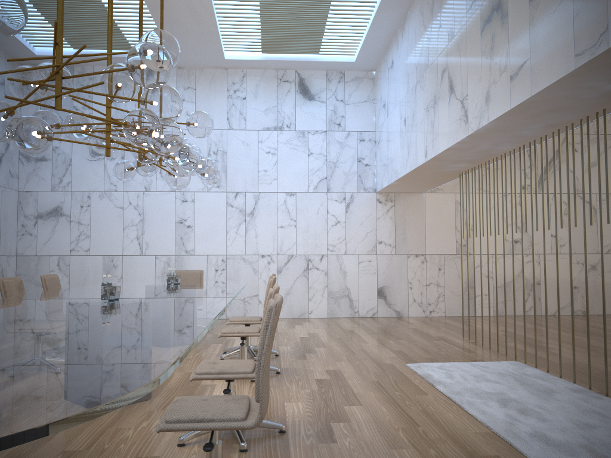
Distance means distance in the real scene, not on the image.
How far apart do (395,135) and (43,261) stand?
7.04 m

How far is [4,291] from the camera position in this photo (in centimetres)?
540

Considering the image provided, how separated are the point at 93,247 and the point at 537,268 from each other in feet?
29.1

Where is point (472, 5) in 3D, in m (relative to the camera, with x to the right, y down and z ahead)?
(1.77, -2.37, 5.61)

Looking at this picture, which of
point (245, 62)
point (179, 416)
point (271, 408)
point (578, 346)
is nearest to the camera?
point (179, 416)

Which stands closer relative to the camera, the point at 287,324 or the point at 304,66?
the point at 287,324

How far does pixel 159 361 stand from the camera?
1813 millimetres

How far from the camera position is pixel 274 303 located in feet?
8.32

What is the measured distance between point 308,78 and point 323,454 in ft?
28.6

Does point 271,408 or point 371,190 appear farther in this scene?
point 371,190

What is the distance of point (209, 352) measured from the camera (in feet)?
22.0

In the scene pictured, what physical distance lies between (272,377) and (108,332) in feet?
9.81

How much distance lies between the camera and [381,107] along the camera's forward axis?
401 inches

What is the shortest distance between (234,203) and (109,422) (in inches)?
272

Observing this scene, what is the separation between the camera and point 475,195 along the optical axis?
7.37 metres

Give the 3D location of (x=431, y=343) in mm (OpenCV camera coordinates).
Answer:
(1730, 1582, 7288)

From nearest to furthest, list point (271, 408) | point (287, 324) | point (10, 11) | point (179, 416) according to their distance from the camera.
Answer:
point (179, 416) → point (10, 11) → point (271, 408) → point (287, 324)

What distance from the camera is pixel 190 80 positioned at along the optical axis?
416 inches

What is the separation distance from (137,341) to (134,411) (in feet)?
7.12

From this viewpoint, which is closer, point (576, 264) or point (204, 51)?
point (204, 51)

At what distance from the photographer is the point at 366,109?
10.8 metres

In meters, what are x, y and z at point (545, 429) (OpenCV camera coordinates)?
(1.62, 1.36, 3.58)

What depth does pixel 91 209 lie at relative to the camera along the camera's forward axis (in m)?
10.3
